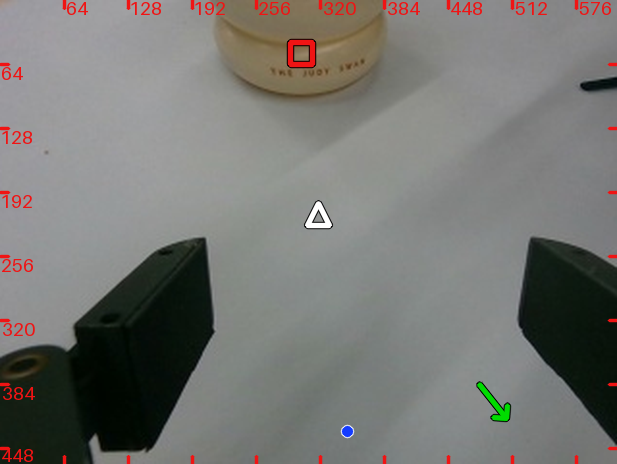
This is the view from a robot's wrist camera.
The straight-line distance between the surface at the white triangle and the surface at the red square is 8.6 cm.
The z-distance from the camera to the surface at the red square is 21.7 cm.
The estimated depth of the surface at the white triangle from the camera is 19.9 cm.
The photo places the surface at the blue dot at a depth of 14.6 cm.
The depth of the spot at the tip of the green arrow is 14.7 cm.
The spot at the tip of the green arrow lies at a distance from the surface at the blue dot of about 5.8 cm.
